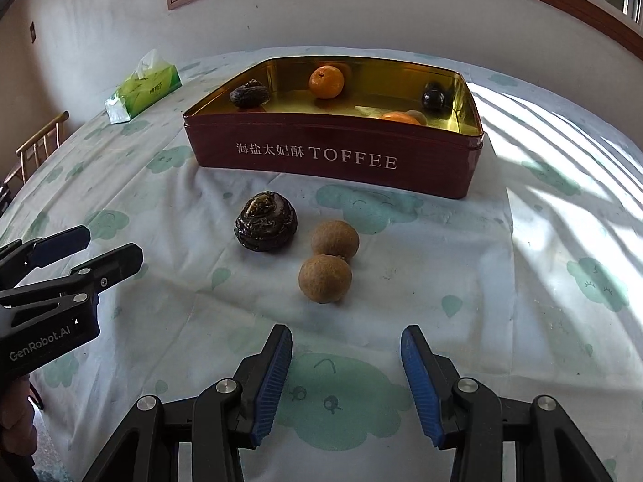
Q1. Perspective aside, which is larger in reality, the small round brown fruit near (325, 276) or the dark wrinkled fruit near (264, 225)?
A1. the dark wrinkled fruit

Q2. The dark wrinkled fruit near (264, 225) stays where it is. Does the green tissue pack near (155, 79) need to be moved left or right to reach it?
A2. right

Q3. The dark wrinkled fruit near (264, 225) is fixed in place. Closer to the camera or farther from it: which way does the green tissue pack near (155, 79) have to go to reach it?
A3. closer

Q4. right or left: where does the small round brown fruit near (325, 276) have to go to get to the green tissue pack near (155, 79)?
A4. left

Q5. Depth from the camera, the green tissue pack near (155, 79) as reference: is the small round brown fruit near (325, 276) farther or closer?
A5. closer

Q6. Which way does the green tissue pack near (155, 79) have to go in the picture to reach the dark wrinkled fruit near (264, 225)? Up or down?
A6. down

